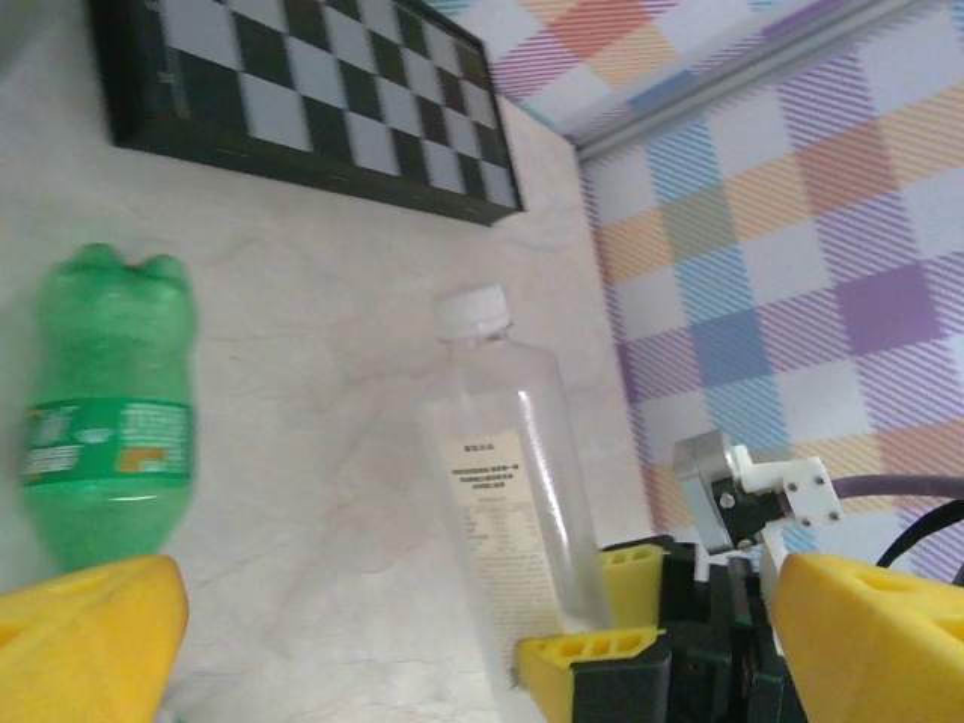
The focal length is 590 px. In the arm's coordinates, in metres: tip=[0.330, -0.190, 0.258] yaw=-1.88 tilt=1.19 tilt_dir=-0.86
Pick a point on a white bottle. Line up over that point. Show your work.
White bottle: pixel (497, 430)
Going straight down, the gripper lands: left of the image
Offset right in the image ≈ 0.096 m
Offset up in the image ≈ 0.067 m
Image right, in the arm's axes = (cos(yaw), sin(yaw)) = (cos(-1.88), sin(-1.88)) = (-0.304, -0.953)
Image up, in the arm's axes = (-sin(yaw), cos(yaw)) = (0.953, -0.304)
Move = offset right · image right + offset up · image up = 0.096 · (-0.304, -0.953) + 0.067 · (0.953, -0.304) = (0.035, -0.112) m
Goal = tip + move = (0.330, -0.190) + (0.035, -0.112) = (0.365, -0.302) m
Distance to move = √(0.035² + (-0.112)²) = 0.117 m
Lined up before moving (within 0.02 m)? 0.117 ≥ 0.02, so no
